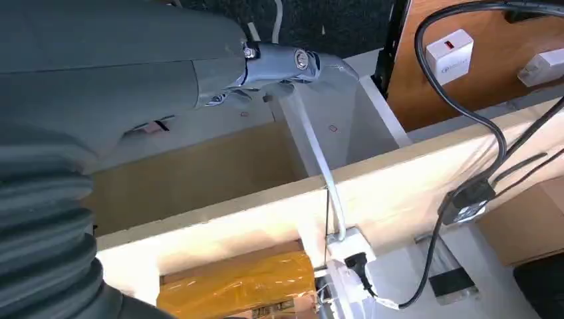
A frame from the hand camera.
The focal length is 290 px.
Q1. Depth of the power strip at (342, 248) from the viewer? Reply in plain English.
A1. The picture puts the power strip at (342, 248) at a depth of 0.534 m.

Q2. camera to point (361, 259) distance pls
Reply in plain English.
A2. In camera coordinates, point (361, 259) has a depth of 0.559 m.

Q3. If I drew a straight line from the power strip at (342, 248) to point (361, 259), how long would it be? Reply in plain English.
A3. Straight-line distance, the power strip at (342, 248) to point (361, 259): 0.059 m.

